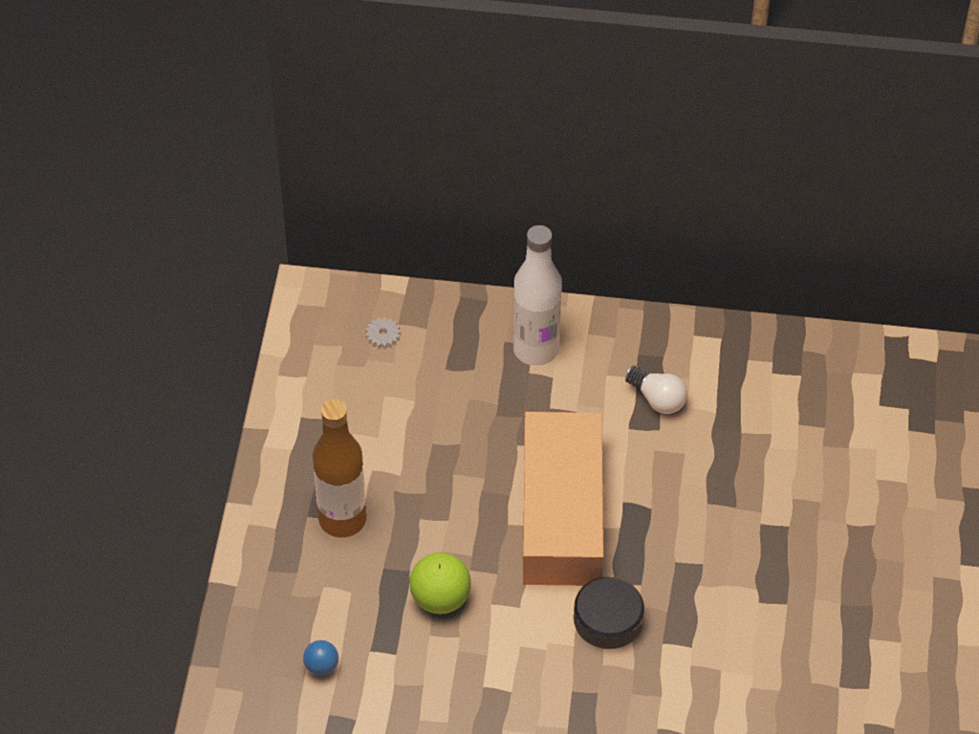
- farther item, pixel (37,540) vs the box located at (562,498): pixel (37,540)
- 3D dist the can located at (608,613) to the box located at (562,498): 0.16 m
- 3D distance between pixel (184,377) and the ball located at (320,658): 1.22 m
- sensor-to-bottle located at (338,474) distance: 3.07 m
